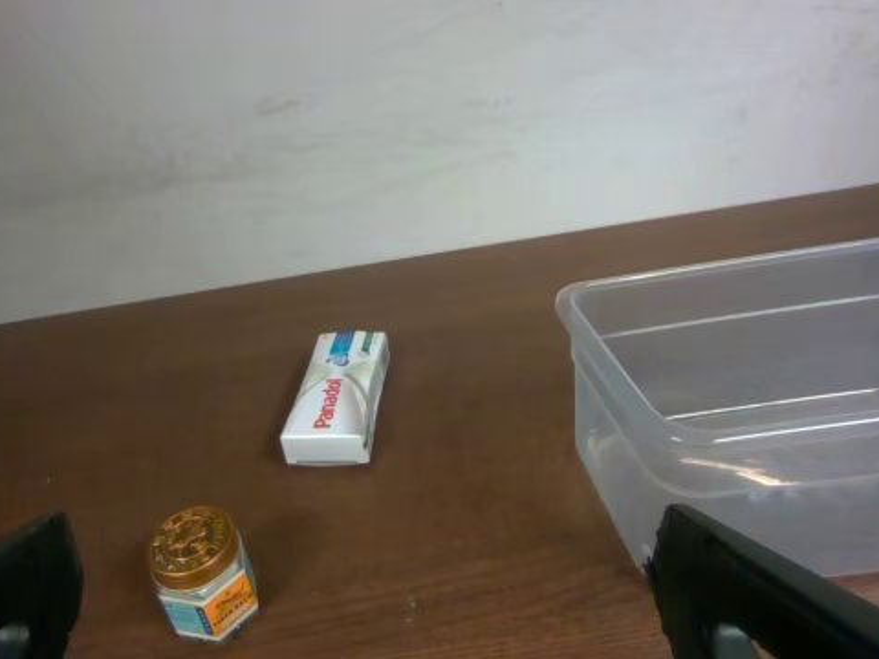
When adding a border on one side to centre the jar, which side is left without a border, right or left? right
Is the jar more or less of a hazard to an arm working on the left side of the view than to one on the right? more
